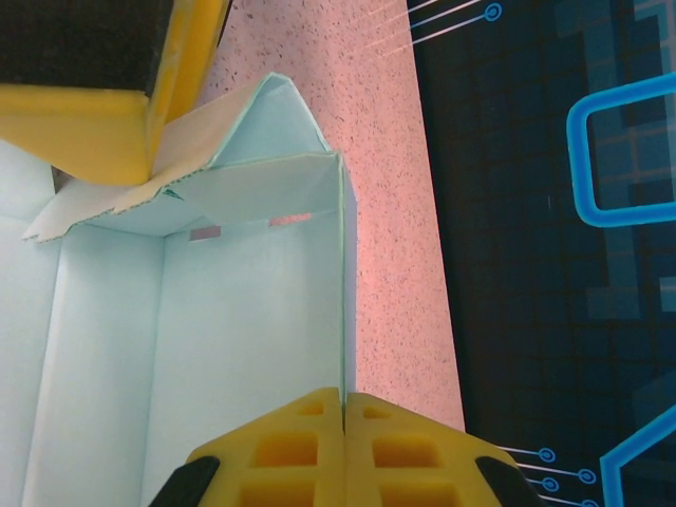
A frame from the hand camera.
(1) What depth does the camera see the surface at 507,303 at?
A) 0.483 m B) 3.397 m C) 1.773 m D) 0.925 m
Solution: A
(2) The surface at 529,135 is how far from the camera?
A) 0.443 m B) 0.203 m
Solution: A
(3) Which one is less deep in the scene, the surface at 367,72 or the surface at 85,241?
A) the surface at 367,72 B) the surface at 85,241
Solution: B
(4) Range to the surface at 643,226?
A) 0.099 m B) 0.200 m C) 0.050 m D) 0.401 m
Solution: D
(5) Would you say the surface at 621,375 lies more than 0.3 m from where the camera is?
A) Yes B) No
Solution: A
